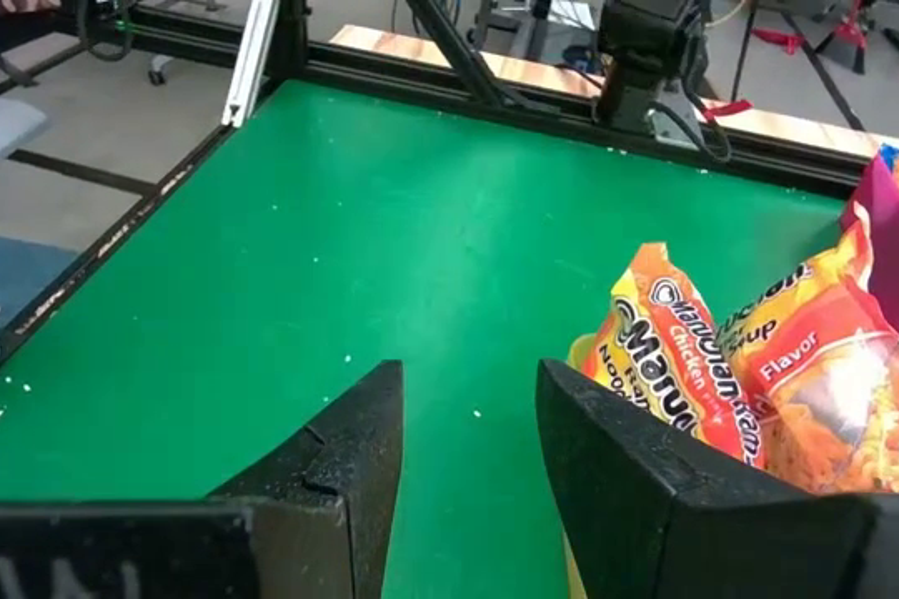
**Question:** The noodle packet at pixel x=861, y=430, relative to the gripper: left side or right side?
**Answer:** Right.

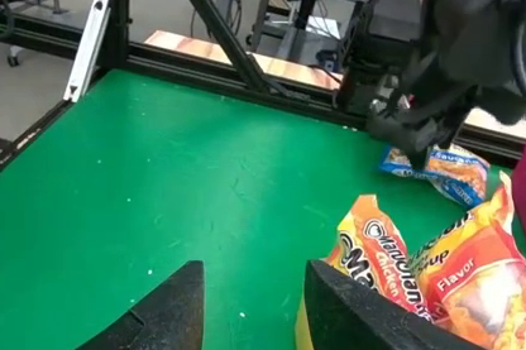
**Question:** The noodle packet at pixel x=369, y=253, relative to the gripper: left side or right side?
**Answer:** Right.

